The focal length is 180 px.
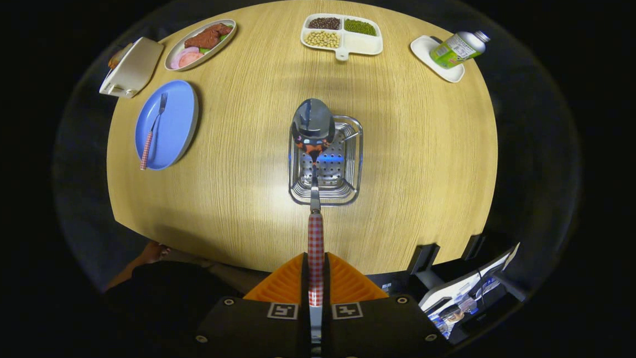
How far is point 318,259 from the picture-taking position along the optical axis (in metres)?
0.116

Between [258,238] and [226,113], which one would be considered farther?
[258,238]

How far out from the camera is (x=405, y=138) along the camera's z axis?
266mm

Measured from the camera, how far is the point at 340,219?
0.939ft

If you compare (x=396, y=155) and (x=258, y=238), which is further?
(x=258, y=238)

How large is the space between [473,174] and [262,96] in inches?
17.20

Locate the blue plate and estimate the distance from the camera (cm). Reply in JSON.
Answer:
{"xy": [179, 115], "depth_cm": 25.6}

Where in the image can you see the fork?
(146, 149)

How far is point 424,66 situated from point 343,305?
1.388ft

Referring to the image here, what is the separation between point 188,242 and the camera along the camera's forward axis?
0.305 m

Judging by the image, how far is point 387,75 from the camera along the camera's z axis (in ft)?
0.827

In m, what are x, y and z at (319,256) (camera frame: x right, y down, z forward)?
(0.001, 0.063, 0.118)

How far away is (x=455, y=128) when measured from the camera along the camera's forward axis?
26.1 cm

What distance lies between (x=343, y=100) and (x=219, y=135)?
0.216 metres

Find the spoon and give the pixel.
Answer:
(313, 142)

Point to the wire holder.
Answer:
(352,164)

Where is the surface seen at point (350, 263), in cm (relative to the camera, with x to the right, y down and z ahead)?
(6.1, 17.8, 29.9)

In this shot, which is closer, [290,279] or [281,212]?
[290,279]

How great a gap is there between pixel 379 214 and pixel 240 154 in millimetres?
256

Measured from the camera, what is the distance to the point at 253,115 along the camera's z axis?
267 millimetres

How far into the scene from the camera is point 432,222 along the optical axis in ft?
0.934
